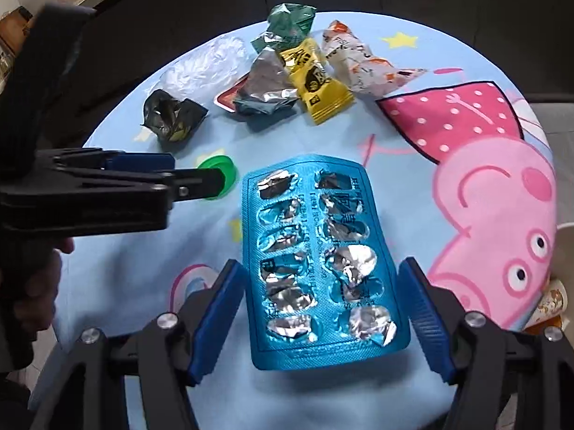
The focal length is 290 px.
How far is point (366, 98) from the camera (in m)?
0.248
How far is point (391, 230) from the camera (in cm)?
16.5
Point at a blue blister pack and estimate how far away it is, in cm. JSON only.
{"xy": [320, 292], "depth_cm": 10.7}
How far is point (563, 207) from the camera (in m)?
0.707
